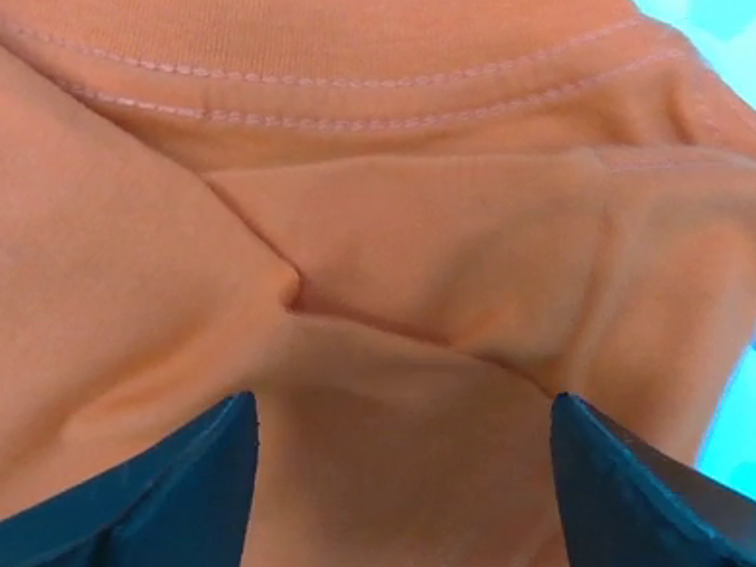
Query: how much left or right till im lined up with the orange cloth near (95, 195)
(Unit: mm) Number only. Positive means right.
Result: -60
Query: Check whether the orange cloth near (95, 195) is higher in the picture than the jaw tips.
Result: yes
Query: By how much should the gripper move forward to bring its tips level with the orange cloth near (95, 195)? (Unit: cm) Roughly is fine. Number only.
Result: 3
